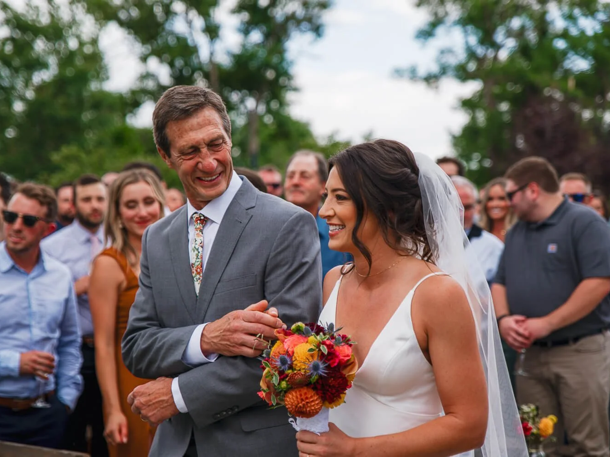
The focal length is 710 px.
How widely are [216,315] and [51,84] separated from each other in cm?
3336

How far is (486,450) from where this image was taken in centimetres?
317

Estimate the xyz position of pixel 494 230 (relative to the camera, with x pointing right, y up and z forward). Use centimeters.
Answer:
(230, -2, 856)

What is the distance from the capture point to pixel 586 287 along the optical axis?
5.89m

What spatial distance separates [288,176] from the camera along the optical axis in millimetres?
6529

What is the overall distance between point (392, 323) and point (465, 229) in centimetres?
494

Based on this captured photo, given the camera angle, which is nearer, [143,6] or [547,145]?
[547,145]

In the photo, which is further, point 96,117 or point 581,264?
point 96,117

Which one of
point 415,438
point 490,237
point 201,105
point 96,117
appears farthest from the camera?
point 96,117

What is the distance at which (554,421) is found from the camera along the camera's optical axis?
4877mm

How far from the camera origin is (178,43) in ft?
90.1

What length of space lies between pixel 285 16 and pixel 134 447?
26.2 metres

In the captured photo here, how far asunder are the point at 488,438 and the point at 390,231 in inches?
41.2

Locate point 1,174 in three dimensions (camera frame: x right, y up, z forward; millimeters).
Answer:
(-3087, 552, 7211)

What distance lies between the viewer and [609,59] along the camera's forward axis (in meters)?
26.3

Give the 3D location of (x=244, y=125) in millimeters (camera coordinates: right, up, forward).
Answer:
(-2851, 4886, 33593)

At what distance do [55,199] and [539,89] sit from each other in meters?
24.7

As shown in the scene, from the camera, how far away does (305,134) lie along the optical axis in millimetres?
42065

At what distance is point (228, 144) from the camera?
3381 mm

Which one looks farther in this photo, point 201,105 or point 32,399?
point 32,399

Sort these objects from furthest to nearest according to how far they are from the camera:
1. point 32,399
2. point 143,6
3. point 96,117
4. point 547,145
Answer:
point 96,117 → point 143,6 → point 547,145 → point 32,399

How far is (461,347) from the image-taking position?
2.71 metres

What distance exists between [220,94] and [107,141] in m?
6.50
